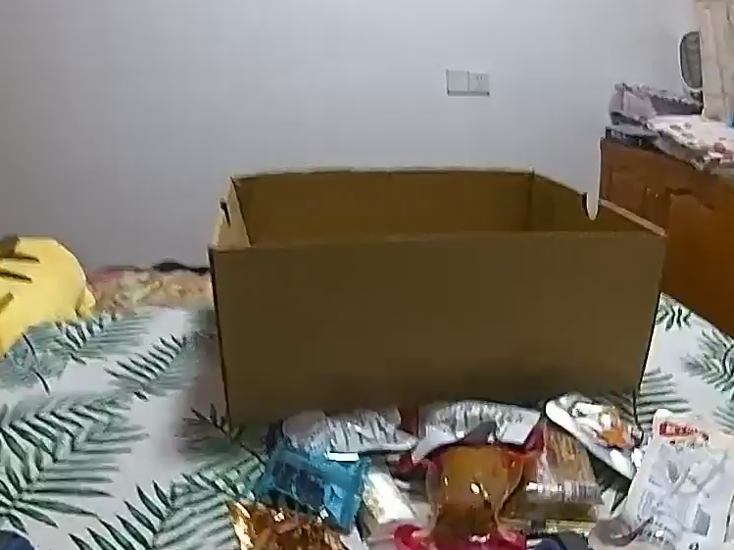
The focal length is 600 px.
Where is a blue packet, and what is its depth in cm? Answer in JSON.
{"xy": [320, 485], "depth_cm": 31.5}
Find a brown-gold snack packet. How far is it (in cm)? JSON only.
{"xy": [267, 529], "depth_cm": 28.5}
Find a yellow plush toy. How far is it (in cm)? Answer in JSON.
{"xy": [22, 282], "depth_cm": 107.8}
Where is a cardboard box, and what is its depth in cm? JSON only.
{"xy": [359, 286], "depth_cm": 35.7}
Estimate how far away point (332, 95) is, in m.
1.992
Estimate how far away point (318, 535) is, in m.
0.297
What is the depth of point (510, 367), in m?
0.391
